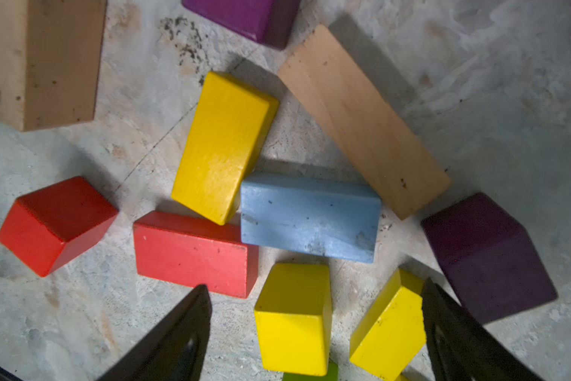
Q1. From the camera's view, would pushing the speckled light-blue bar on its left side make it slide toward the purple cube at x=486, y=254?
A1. Yes

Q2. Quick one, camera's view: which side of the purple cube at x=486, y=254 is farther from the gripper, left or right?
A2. Right

